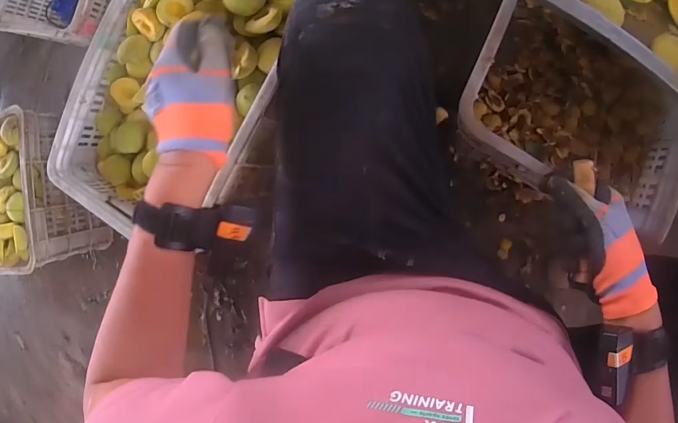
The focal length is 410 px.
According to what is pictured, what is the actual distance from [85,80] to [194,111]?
20.22 inches

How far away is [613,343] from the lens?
0.915 feet

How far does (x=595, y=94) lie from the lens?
595mm

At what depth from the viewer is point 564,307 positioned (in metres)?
0.79

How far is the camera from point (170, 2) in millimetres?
541

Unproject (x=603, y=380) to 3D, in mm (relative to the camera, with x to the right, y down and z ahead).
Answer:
(242, 136, 288)

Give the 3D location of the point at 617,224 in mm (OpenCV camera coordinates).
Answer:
(256, 0, 315)

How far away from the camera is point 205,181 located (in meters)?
0.32

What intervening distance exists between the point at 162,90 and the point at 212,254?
660 millimetres

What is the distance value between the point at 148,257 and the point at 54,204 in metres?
0.66

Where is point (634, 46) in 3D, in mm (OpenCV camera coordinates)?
(288, -172, 298)

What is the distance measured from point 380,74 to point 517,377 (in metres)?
0.25

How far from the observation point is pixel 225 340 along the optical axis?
89.6 cm

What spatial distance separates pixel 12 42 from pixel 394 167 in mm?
1331

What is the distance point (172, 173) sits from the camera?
0.31m

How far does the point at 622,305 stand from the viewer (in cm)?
30.9

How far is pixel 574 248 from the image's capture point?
1.166 feet
